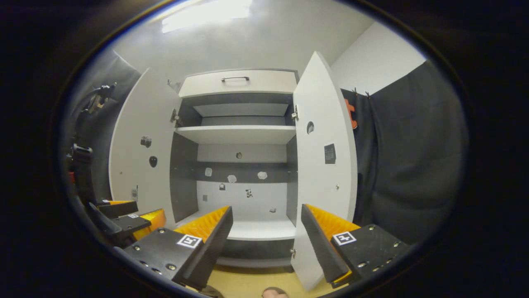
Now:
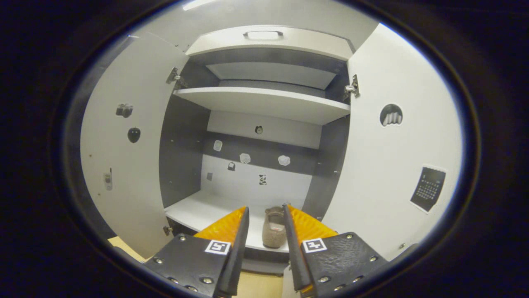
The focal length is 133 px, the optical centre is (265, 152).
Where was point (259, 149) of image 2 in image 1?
[242, 170]
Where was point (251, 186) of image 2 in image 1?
[240, 199]
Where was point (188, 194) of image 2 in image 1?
[190, 214]
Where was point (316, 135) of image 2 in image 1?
[283, 152]
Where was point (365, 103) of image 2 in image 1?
[301, 123]
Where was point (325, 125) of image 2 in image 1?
[287, 143]
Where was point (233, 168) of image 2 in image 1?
[223, 188]
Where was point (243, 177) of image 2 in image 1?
[233, 194]
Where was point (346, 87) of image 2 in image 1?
[292, 115]
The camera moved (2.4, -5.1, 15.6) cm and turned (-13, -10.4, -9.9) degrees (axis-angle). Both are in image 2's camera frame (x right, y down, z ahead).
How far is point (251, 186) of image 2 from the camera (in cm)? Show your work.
Match in image 1: (240, 199)
Lens distortion: too large to triangulate
Depth by eye: about 55.6 cm
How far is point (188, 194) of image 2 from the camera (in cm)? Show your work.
Match in image 1: (190, 214)
Lens distortion: too large to triangulate
Depth by eye: about 47.7 cm
